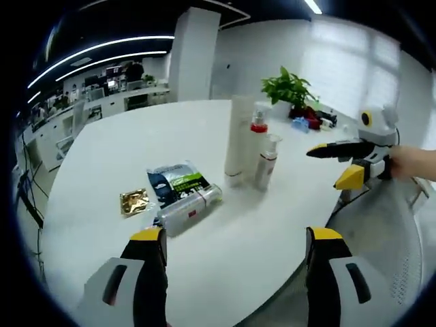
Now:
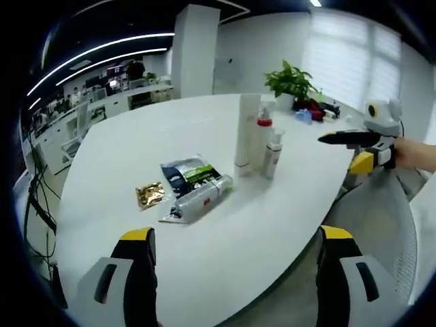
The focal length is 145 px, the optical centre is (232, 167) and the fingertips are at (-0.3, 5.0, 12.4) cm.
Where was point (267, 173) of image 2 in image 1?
[260, 184]
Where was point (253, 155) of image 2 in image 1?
[246, 164]
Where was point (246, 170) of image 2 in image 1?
[237, 180]
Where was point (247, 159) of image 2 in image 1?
[239, 168]
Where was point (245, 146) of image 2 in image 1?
[237, 154]
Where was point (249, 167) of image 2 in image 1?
[241, 177]
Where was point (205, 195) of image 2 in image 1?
[191, 206]
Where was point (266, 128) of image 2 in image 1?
[260, 134]
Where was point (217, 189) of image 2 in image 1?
[204, 200]
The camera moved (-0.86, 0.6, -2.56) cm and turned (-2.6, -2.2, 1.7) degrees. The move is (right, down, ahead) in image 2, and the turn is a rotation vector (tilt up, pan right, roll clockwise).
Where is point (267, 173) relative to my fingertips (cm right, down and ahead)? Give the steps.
Same point in image 1: (260, 184)
Lens distortion: small
With the camera's turn undone = (260, 184) rotated by (2.6, 2.2, -1.7) degrees = (266, 177)
Shift in y = 177 - 173 = 4 px, too small to triangulate
Depth ≈ 33.0 cm
Right of the camera ≈ 8.2 cm
Down from the camera ≈ 1.3 cm
Offset = (right, down, depth) - fingertips = (8.2, 1.3, 33.0) - (-0.3, 5.0, 12.4) = (8.5, -3.7, 20.6) cm
Between the fingers? no
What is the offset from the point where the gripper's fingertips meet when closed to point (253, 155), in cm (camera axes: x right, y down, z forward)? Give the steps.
Same point in image 1: (246, 164)
Lens distortion: small
With the camera's turn undone = (246, 164) rotated by (2.6, 2.2, -1.7) degrees = (251, 157)
Shift in x = 251 - 253 = -2 px, too small to triangulate
Depth ≈ 33.5 cm
Right of the camera ≈ 5.1 cm
Down from the camera ≈ -2.8 cm
Offset = (right, down, depth) - fingertips = (5.1, -2.8, 33.5) - (-0.3, 5.0, 12.4) = (5.4, -7.8, 21.1) cm
Between the fingers? no
